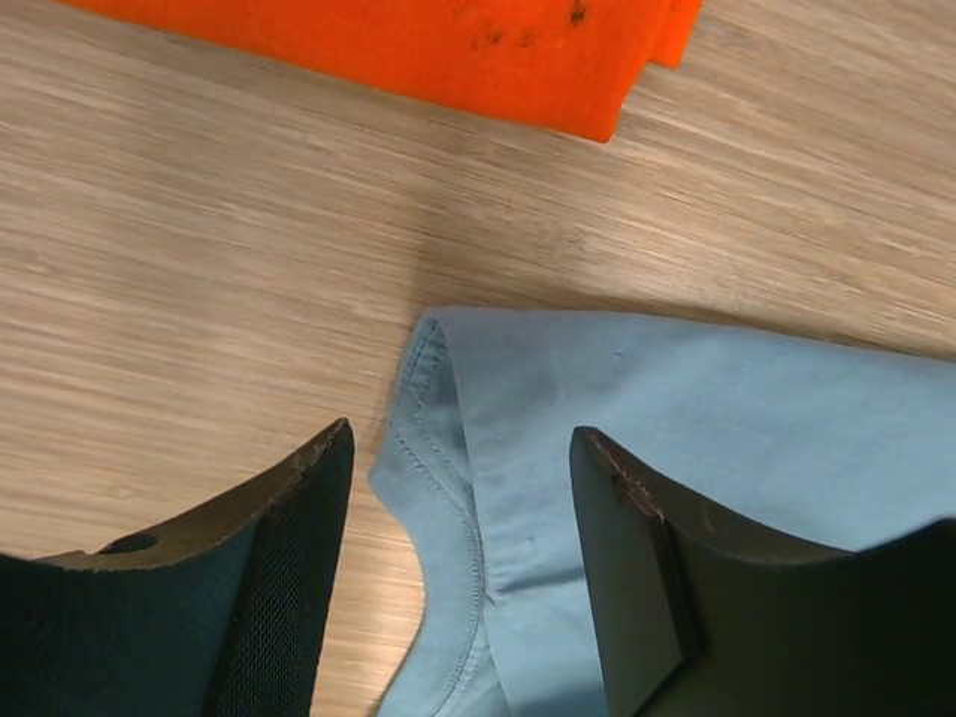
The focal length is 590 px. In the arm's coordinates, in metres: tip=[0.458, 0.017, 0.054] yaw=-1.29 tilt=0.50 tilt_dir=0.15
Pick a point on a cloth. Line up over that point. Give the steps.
Cloth: pixel (825, 441)
Spot straight below the gripper: (460, 386)
Error right in the image ≈ 0.125 m
Error up in the image ≈ -0.027 m
Image right, in the arm's axes = (cos(yaw), sin(yaw)) = (cos(-1.29), sin(-1.29)) = (0.277, -0.961)
Image up, in the arm's axes = (-sin(yaw), cos(yaw)) = (0.961, 0.277)
Move = error right · image right + error up · image up = 0.125 · (0.277, -0.961) + (-0.027) · (0.961, 0.277) = (0.009, -0.128) m
Goal = tip + move = (0.458, 0.017) + (0.009, -0.128) = (0.467, -0.111) m
Length of the move = √(0.009² + (-0.128)²) = 0.128 m
Lined up before moving (within 0.02 m)? 0.128 ≥ 0.02, so no
